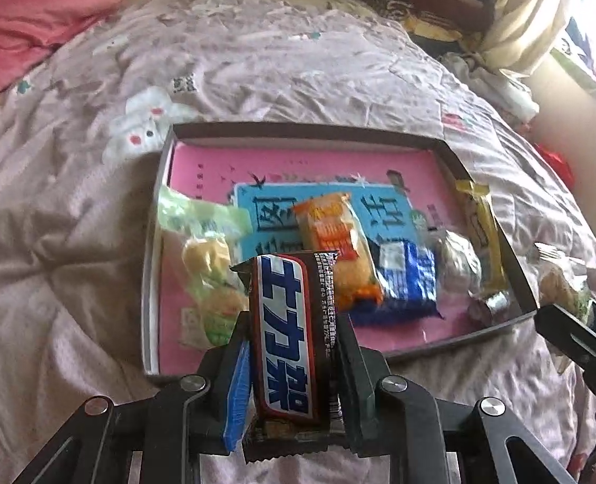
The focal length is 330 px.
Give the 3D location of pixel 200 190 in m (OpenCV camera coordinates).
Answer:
(-0.084, -0.044, 0.271)

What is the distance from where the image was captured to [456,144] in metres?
0.406

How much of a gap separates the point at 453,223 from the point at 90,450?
1.084 ft

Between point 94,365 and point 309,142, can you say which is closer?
point 94,365

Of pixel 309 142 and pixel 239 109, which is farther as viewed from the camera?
pixel 239 109

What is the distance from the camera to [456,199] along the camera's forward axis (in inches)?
12.44

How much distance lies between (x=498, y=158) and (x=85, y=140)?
0.543 metres

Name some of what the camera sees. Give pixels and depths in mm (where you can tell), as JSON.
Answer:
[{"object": "tray", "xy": [440, 180], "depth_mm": 334}, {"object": "blue packet", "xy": [404, 278], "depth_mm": 225}, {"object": "dark chocolate bar", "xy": [291, 336], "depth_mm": 102}, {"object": "green-topped bag", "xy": [204, 225], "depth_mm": 231}, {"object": "quilt", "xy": [41, 299], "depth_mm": 184}, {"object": "orange packet", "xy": [339, 246]}]

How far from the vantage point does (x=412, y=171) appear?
337 mm

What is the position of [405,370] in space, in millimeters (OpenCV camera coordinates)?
(76, 91, 210)

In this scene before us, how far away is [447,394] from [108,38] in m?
0.757

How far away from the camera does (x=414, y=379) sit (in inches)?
8.23

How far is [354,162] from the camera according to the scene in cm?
33.0

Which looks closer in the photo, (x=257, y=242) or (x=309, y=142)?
(x=257, y=242)

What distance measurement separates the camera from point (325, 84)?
0.459 metres

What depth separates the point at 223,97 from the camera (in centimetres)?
37.8

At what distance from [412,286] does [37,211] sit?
295mm

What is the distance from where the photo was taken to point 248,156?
12.03 inches
